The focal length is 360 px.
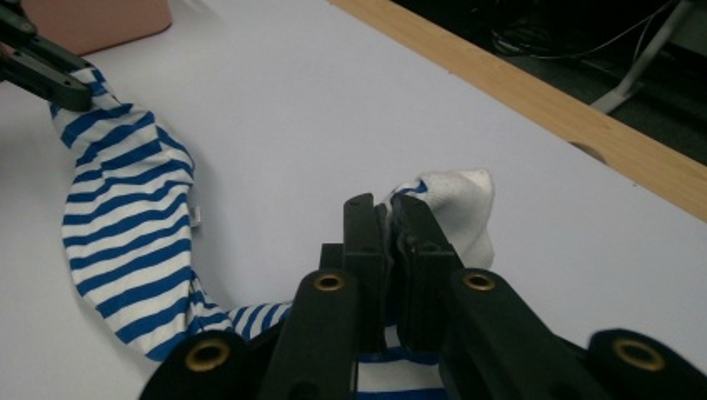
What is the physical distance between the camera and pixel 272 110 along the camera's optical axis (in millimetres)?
341

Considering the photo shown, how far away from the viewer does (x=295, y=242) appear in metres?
0.256

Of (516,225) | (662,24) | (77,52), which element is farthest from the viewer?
(662,24)

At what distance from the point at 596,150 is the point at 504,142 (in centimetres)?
10.2

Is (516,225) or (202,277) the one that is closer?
(202,277)

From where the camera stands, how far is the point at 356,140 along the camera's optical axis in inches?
12.59

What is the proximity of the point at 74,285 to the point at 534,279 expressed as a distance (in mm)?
302

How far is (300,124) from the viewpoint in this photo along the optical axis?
33.1cm

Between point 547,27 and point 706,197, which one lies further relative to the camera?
point 547,27

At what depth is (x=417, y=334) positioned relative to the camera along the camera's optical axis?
8.1cm

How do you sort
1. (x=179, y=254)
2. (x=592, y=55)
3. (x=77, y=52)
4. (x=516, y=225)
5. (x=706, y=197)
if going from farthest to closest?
1. (x=592, y=55)
2. (x=77, y=52)
3. (x=706, y=197)
4. (x=516, y=225)
5. (x=179, y=254)

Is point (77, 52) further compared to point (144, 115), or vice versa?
point (77, 52)

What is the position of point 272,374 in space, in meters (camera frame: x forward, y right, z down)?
(0.050, -0.011, 0.024)

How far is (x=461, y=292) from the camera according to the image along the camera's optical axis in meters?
0.069

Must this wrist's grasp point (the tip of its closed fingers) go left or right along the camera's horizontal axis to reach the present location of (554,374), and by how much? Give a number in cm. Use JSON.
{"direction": "right", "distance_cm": 1.9}

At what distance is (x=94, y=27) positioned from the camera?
14.52 inches

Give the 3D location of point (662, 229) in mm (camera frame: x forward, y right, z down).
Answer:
(271, 233, 22)

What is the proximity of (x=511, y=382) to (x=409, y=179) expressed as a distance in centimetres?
25.0

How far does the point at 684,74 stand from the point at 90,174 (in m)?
2.176

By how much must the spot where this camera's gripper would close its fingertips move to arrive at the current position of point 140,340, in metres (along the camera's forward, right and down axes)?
(0.086, -0.126, 0.071)

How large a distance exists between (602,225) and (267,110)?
0.296 m

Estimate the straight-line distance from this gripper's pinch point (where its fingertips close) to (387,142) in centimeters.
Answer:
21.6

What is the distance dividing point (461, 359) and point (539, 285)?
0.659 ft

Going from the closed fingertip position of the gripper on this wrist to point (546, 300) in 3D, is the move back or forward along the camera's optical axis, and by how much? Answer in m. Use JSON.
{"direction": "forward", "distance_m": 0.121}

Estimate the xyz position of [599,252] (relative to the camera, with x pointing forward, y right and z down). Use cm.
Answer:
(25.7, 17.6, 3.8)

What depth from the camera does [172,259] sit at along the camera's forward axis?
221 millimetres

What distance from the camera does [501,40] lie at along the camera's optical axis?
1.688 meters
